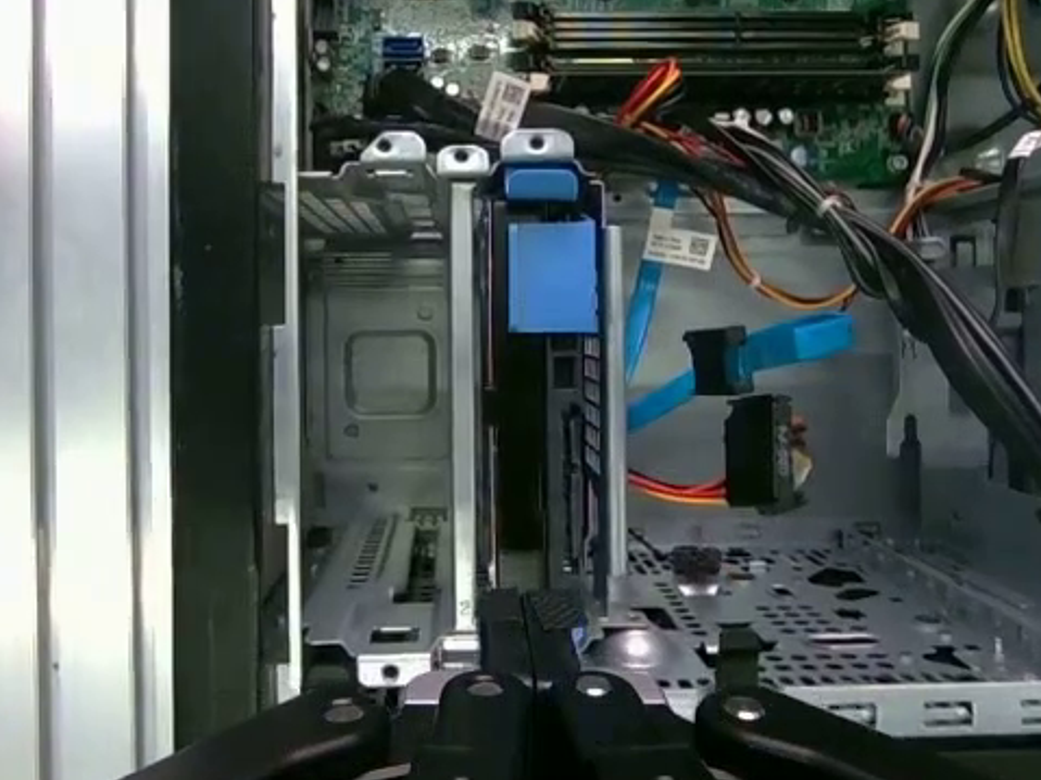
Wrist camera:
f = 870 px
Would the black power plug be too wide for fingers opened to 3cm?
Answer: No
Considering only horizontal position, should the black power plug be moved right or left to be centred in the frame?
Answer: Left
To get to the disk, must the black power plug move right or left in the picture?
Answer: Left
